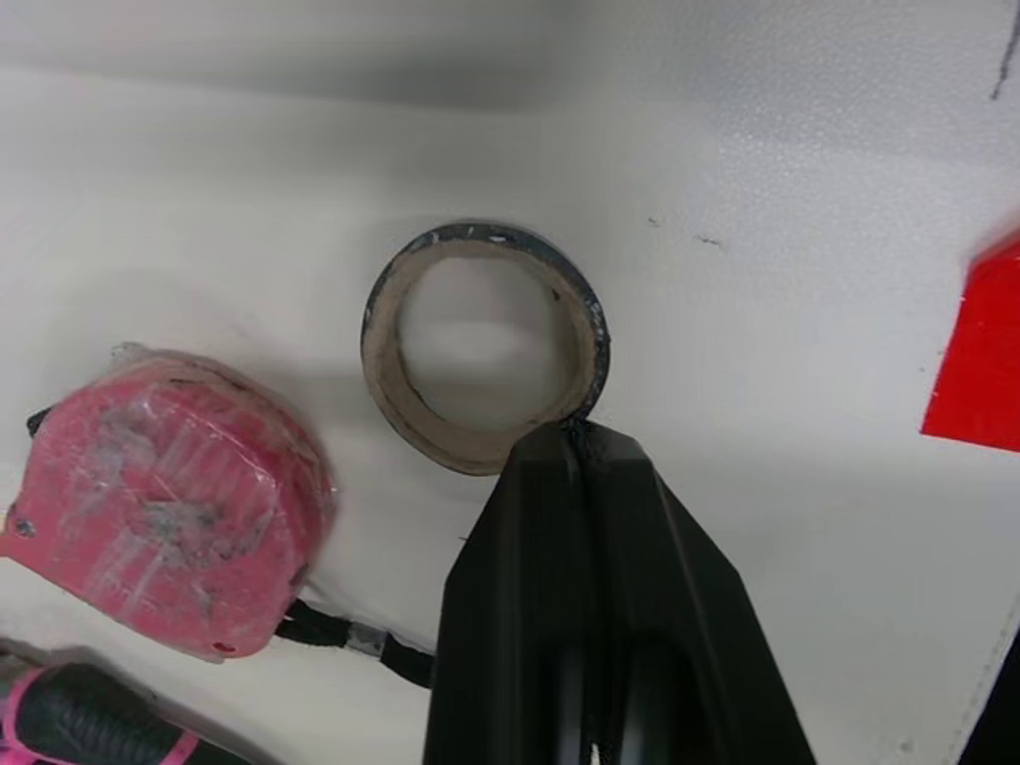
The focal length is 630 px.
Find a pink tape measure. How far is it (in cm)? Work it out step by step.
Position in the image: (161, 502)
Edges: (42, 423), (306, 568)
Size in the image = √((306 - 42)² + (568 - 423)²) = 301 px
Actual size ≈ 5.3 cm
Depth = focal length × actual size / size in the image = 630 × 5.3 / 301 = 11.1 cm
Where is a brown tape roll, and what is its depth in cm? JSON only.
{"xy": [483, 343], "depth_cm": 10.4}
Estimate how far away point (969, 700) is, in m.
0.12
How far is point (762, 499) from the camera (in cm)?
10.8
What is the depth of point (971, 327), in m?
0.09
